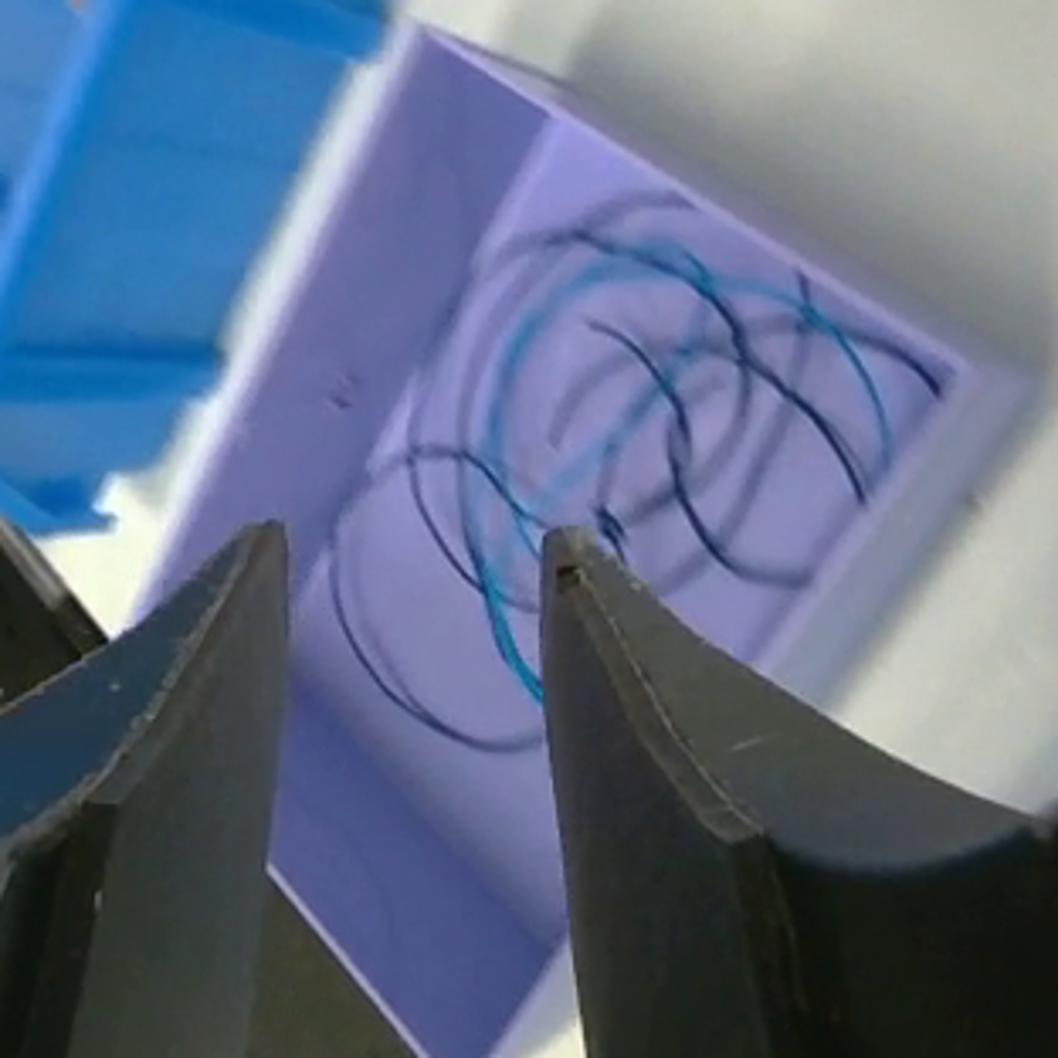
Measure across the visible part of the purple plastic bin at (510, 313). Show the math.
True span ≈ 22.9 cm
Edge pixels: (300, 905), (725, 210)
Span in the image = √((725 − 300)² + (905 − 210)²) = 815 px
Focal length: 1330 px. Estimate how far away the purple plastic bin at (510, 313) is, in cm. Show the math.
Distance = focal length × true span / span in the image = 1330 × 22.9 / 815 = 37.4 cm
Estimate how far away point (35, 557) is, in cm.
55.9
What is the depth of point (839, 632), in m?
0.316
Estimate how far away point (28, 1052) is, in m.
0.060
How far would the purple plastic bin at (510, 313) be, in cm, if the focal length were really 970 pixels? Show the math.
Distance = focal length × true span / span in the image = 970 × 22.9 / 815 = 27.3 cm
